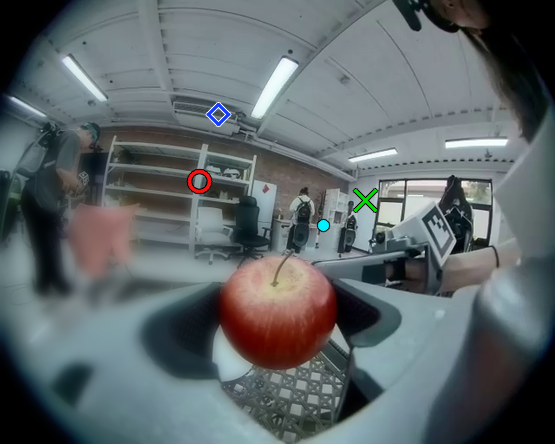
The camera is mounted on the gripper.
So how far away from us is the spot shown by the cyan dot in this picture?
14.0 ft.
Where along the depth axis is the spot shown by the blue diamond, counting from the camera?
6.6 ft.
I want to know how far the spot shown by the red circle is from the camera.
7.0 ft.
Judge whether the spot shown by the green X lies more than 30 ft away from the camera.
Nope.
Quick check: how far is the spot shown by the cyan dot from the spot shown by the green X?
6.4 ft.
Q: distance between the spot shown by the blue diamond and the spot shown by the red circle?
4.5 ft.
